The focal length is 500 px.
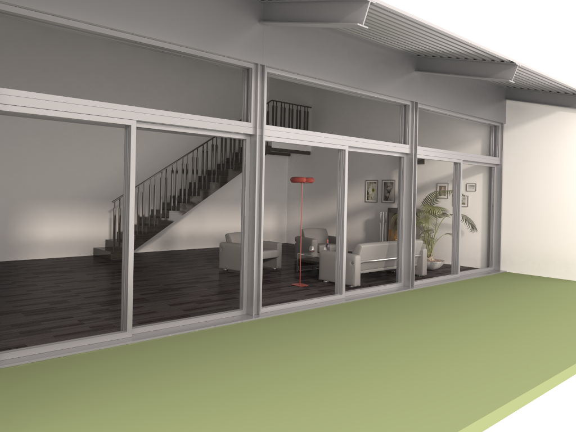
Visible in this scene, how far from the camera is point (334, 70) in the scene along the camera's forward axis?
6897mm

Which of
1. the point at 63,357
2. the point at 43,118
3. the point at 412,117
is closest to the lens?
the point at 63,357

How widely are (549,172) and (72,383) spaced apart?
9.15 metres

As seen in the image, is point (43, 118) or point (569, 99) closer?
point (569, 99)

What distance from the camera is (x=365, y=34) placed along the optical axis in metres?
7.05

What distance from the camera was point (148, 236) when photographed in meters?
11.3

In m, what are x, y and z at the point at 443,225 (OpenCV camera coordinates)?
(3.56, 0.65, 11.41)

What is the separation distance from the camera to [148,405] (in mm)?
3489

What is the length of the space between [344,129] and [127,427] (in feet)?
37.2

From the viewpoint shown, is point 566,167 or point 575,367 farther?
point 566,167

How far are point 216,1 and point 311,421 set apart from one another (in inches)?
175

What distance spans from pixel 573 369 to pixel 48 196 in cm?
1015

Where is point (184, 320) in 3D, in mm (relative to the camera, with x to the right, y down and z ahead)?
(-1150, 1384, 5556)

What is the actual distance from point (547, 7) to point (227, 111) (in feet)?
28.9

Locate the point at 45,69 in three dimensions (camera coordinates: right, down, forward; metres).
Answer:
(-5.69, -2.98, 11.68)

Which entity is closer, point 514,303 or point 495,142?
point 514,303

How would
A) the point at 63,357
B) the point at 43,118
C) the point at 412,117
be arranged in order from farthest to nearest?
the point at 43,118 → the point at 412,117 → the point at 63,357

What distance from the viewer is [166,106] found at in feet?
45.1

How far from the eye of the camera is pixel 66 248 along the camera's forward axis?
1110cm

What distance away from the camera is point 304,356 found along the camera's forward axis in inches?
182

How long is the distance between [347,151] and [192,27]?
2852 mm

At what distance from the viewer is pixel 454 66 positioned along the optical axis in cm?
771

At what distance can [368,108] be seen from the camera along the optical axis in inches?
516
